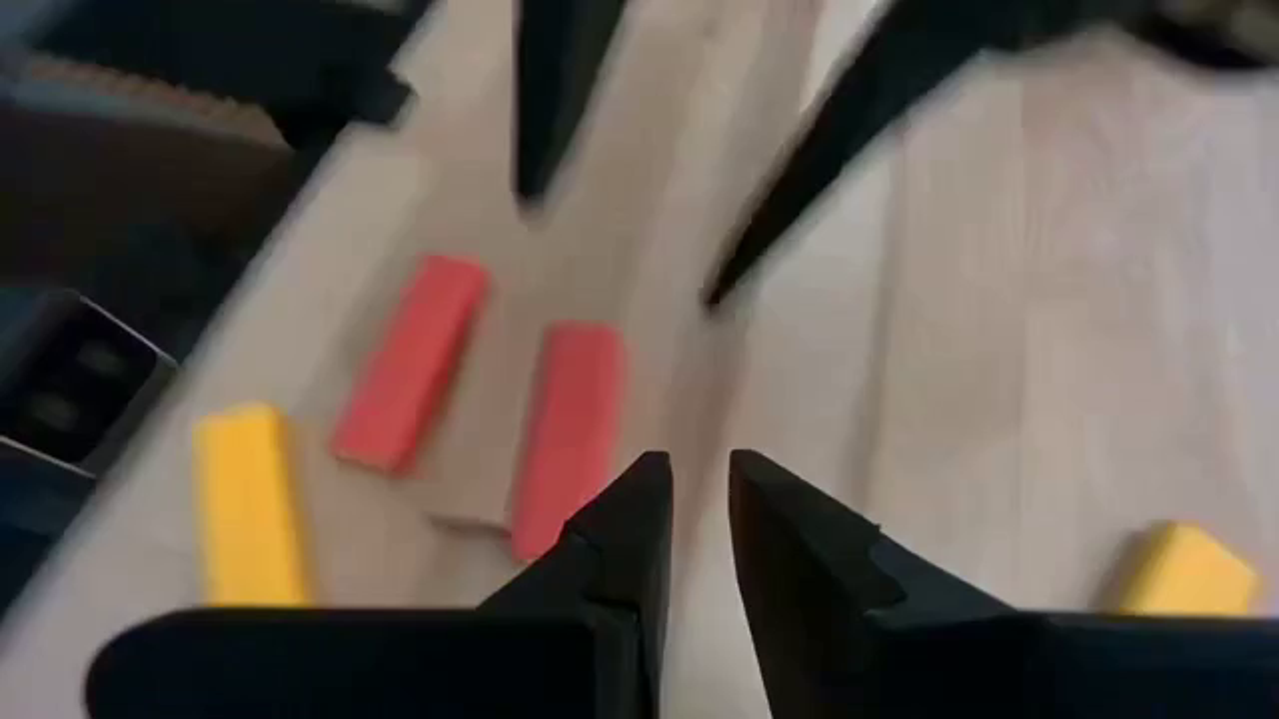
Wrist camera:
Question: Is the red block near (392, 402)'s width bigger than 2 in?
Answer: no

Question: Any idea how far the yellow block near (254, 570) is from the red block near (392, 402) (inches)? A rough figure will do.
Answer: ~2 in

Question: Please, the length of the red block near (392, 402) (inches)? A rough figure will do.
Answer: ~3 in

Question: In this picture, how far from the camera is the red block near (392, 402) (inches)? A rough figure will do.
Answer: ~8 in

